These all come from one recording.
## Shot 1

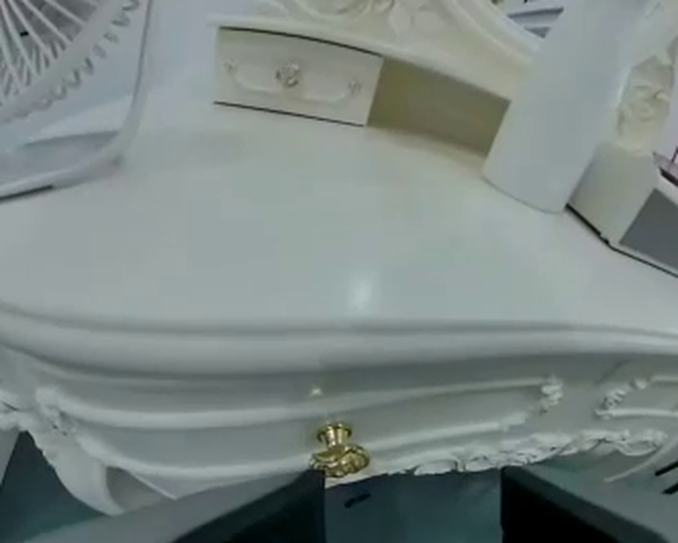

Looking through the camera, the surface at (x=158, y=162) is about 18.7 cm away.
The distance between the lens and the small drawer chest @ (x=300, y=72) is 30.1 cm.
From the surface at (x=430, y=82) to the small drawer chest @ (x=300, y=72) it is 14.2 cm.
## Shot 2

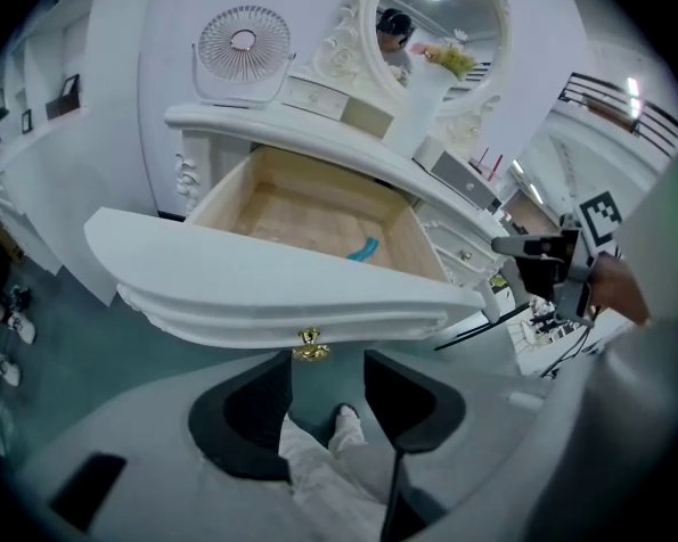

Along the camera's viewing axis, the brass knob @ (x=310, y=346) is 13.7 cm out.
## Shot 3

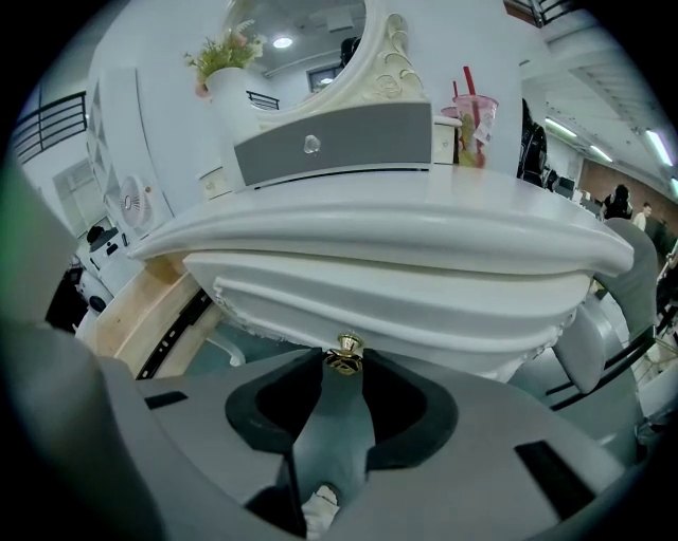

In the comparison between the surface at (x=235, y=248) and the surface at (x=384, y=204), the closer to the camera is the surface at (x=384, y=204).
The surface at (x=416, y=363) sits 7.9 cm from the camera.
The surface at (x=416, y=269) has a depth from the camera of 9.0 cm.
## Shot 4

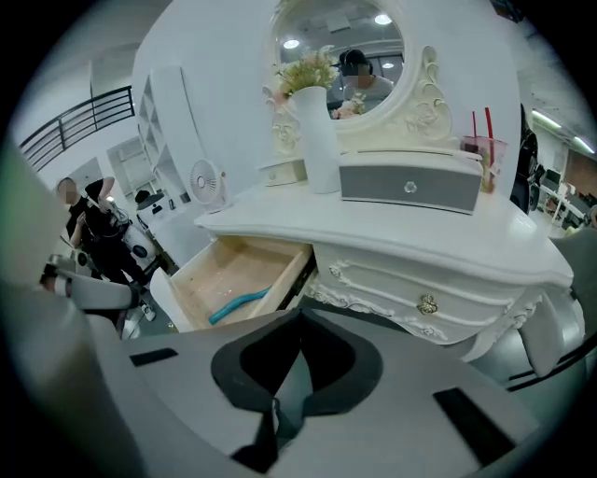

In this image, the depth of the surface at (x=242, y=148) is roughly 67.3 cm.
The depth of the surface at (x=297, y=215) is 26.7 cm.
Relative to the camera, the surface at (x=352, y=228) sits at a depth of 19.3 cm.
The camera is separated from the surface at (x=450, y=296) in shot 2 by 15.5 cm.
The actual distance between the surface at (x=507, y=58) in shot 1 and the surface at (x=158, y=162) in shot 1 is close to 44.4 cm.
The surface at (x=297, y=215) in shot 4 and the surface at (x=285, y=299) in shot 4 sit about 15.6 cm from each other.
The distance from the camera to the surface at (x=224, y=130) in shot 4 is 65.5 cm.
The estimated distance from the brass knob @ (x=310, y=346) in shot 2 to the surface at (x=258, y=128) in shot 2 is 27.3 cm.
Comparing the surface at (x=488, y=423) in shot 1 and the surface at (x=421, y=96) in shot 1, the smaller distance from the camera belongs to the surface at (x=488, y=423) in shot 1.
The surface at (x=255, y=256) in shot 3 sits 11.2 cm from the camera.
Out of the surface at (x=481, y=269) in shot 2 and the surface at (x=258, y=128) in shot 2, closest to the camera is the surface at (x=258, y=128) in shot 2.
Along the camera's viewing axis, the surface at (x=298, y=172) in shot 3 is 16.8 cm out.
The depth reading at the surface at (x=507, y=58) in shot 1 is 35.8 cm.
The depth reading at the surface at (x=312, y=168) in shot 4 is 31.6 cm.
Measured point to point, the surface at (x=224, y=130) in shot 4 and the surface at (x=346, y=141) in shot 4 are 73.1 cm apart.
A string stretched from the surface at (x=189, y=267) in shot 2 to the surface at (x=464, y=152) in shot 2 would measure 89.8 cm.
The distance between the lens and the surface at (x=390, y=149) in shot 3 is 13.0 cm.
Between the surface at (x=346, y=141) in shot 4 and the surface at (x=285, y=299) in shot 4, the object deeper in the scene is the surface at (x=346, y=141) in shot 4.
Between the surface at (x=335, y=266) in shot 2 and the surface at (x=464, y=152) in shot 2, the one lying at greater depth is the surface at (x=464, y=152) in shot 2.
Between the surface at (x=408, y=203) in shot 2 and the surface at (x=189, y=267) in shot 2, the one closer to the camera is the surface at (x=189, y=267) in shot 2.
